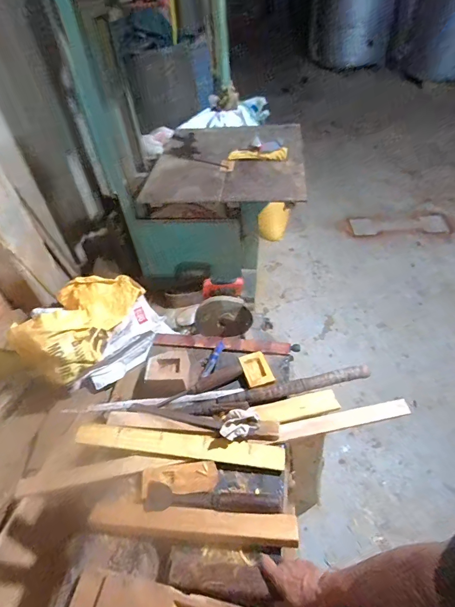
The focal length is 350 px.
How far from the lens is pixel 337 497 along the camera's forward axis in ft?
4.30

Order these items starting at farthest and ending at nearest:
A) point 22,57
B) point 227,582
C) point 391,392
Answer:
point 22,57 > point 391,392 > point 227,582

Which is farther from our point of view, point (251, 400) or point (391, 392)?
point (391, 392)

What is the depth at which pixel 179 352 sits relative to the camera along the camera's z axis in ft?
3.00

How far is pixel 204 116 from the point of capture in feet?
6.79

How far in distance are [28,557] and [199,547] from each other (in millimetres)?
609

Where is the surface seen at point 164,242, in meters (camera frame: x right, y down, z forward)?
(-0.339, -0.329, 1.872)

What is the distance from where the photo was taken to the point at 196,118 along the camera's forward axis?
2.10m

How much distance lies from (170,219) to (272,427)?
4.218 feet

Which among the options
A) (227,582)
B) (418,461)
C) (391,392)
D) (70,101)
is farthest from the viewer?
(70,101)

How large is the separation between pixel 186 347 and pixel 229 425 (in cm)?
26.5

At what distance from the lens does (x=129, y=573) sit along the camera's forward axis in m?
0.64

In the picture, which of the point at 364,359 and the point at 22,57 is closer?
the point at 364,359

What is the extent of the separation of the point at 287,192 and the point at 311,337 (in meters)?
0.79

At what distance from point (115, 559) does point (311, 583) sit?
1.201 feet

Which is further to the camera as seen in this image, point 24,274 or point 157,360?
point 24,274

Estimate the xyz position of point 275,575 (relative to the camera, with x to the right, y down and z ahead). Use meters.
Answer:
(0.080, 0.456, 0.580)

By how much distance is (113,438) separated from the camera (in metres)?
0.78

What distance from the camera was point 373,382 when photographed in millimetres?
1582

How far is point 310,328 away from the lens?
1981 millimetres

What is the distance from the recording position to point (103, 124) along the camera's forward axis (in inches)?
60.79

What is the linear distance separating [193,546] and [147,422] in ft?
0.87

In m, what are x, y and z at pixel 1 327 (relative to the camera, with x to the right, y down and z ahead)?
(-1.047, 0.113, 1.602)
